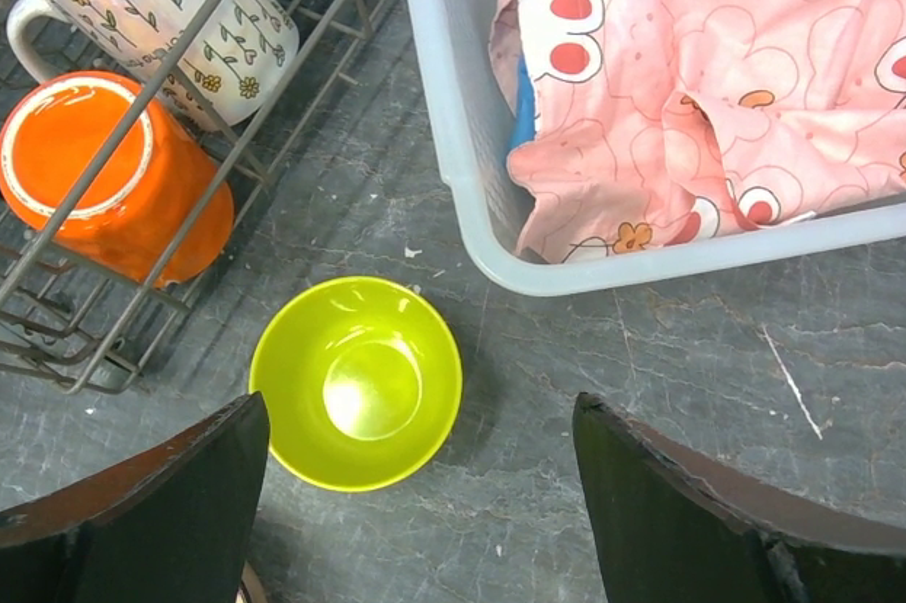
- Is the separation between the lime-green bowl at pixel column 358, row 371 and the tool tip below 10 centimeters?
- no
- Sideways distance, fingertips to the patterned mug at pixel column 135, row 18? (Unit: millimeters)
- The lateral offset of the patterned mug at pixel column 135, row 18 from the gripper fingertips is 139 millimeters to the left.
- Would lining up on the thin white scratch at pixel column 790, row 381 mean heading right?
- yes
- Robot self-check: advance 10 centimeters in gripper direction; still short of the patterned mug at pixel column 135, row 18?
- yes
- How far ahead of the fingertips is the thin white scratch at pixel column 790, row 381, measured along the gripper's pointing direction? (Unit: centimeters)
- Along the tool axis, the thin white scratch at pixel column 790, row 381 sits beyond the tool tip by 12.0 centimeters.
